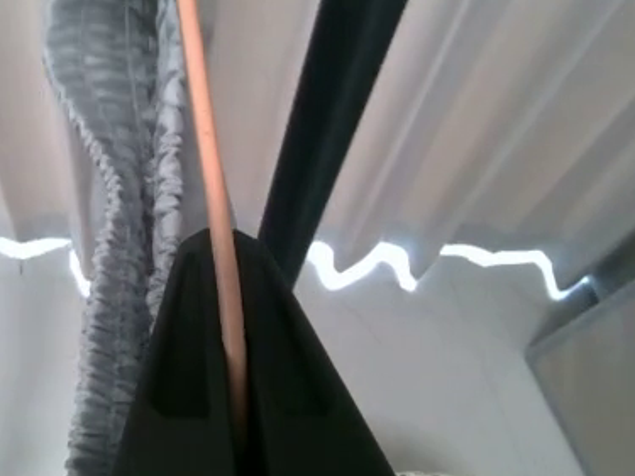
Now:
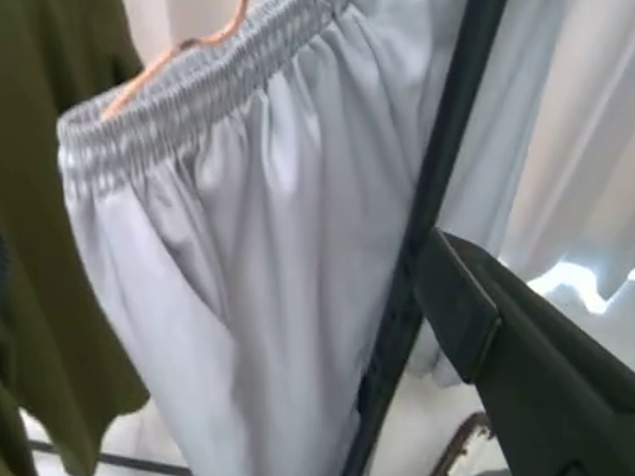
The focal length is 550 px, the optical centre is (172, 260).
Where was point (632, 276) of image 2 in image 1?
[441, 252]
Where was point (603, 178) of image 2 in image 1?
[417, 171]
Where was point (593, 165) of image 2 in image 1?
[408, 160]
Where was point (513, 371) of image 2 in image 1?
on the gripper
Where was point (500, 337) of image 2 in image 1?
on the gripper
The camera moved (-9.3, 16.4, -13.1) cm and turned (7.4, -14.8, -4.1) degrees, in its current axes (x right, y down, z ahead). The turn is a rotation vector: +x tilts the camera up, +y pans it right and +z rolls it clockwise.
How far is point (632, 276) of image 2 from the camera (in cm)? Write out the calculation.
Same point in image 1: (441, 252)
Lens distortion: too large to triangulate
Depth by eye ≈ 127.9 cm
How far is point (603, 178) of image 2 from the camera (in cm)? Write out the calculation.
Same point in image 1: (417, 171)
Lens distortion: too large to triangulate
Depth by eye ≈ 109.4 cm
